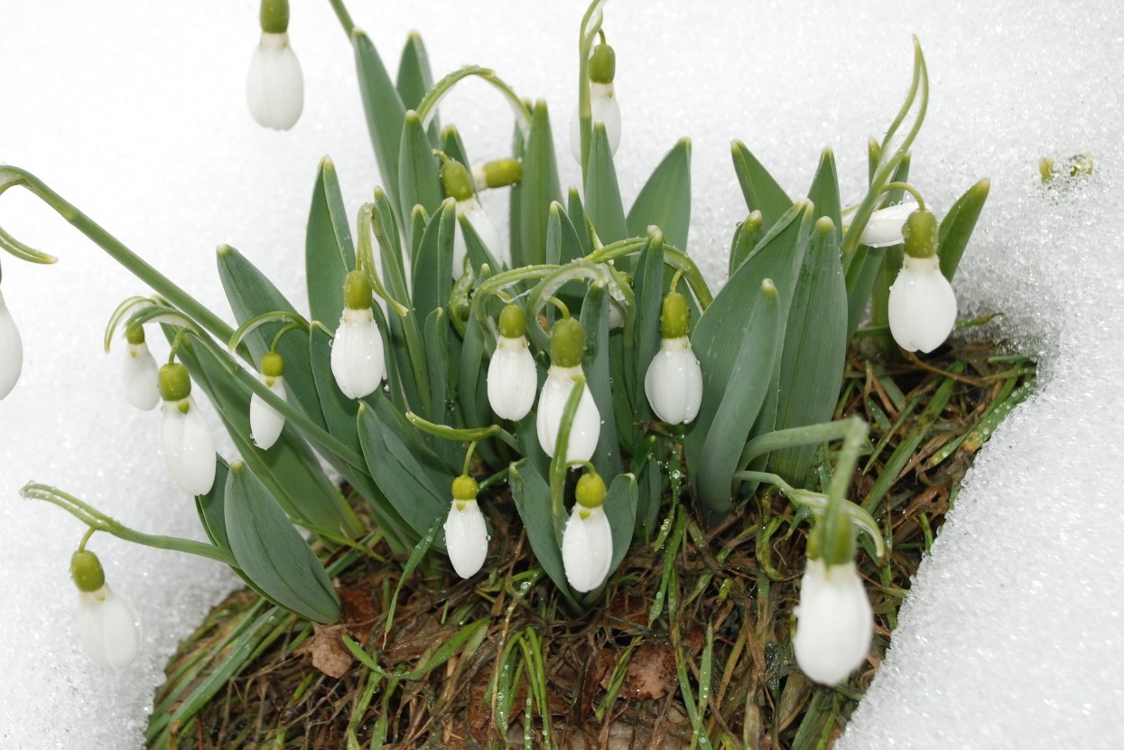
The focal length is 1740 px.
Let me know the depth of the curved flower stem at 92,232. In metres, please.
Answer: 0.302 metres
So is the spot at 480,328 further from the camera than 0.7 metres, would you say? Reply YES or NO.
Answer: NO
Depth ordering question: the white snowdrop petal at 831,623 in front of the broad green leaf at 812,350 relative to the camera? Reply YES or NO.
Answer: YES
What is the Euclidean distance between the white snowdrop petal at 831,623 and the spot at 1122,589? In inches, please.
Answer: 2.7 inches
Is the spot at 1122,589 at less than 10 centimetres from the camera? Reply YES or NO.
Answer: NO
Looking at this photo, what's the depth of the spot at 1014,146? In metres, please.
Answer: 0.356 metres
